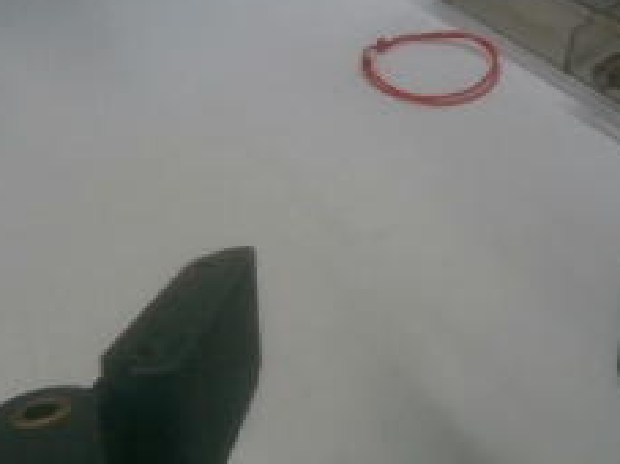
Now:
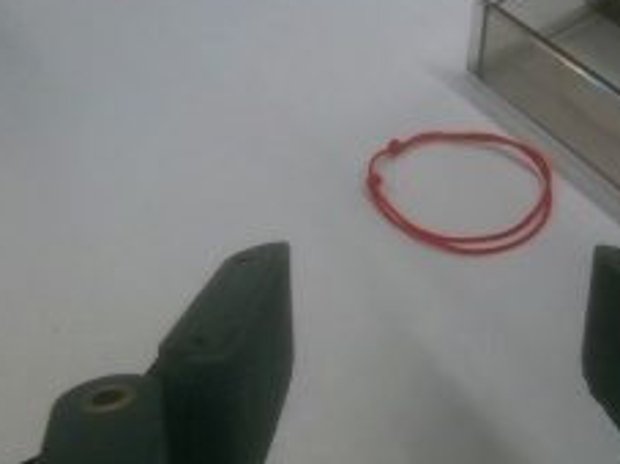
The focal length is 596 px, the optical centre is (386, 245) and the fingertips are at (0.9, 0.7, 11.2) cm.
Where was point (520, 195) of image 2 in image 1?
[477, 69]
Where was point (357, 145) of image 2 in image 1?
[352, 44]
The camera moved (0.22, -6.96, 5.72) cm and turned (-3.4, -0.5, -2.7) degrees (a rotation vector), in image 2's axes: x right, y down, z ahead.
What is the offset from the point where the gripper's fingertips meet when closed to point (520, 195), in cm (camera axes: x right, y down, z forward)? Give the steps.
Match in image 1: (477, 69)
Lens distortion: small
Without the rotation = (477, 69) rotated by (3.4, 0.5, 2.7) degrees = (493, 34)
Parallax in y = 34 - 195 = -161 px
Pixels from centre = 34 - 245 = -211 px
Depth = (focal length * move down - pixels from centre * move ahead) / parallax = (596 * (-6.96) - (-211) * 5.72) / (-161) = (-4148.16 - (-1206.92)) / (-161) = -2941.24 / (-161) = 18.3 cm
Right of the camera = (x - centre x) * depth / focal length = (520 - 386) * 18.3 / 596 = 4.1 cm
Down from the camera = (y - centre y) * depth / focal length = (195 - 245) * 18.3 / 596 = -1.5 cm
Offset = (right, down, depth) - fingertips = (4.1, -1.5, 18.3) - (0.9, 0.7, 11.2) = (3.2, -2.2, 7.1) cm
Between the fingers? no
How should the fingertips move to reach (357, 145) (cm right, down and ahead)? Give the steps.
Match in image 1: (352, 44)
Lens distortion: small
Without the rotation = (352, 44) rotated by (3.4, 0.5, 2.7) degrees = (367, 3)
Parallax in y = 3 - 145 = -142 px
Pixels from centre = 3 - 245 = -242 px
Depth = (focal length * move down - pixels from centre * move ahead) / parallax = (596 * (-6.96) - (-242) * 5.72) / (-142) = (-4148.16 - (-1384.24)) / (-142) = -2763.92 / (-142) = 19.5 cm
Right of the camera = (x - centre x) * depth / focal length = (357 - 386) * 19.5 / 596 = -0.9 cm
Down from the camera = (y - centre y) * depth / focal length = (145 - 245) * 19.5 / 596 = -3.3 cm
Offset = (right, down, depth) - fingertips = (-0.9, -3.3, 19.5) - (0.9, 0.7, 11.2) = (-1.8, -4.0, 8.3) cm
Between the fingers? no
